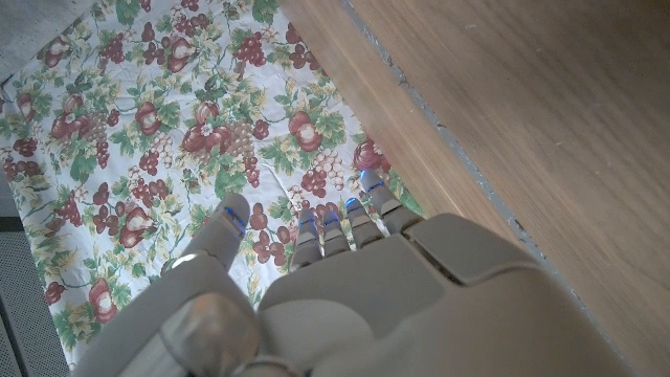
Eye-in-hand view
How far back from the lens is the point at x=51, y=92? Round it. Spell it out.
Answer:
sixty-seven centimetres
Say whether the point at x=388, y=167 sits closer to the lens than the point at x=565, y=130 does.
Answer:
no
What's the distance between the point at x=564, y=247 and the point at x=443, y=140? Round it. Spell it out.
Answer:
thirteen centimetres
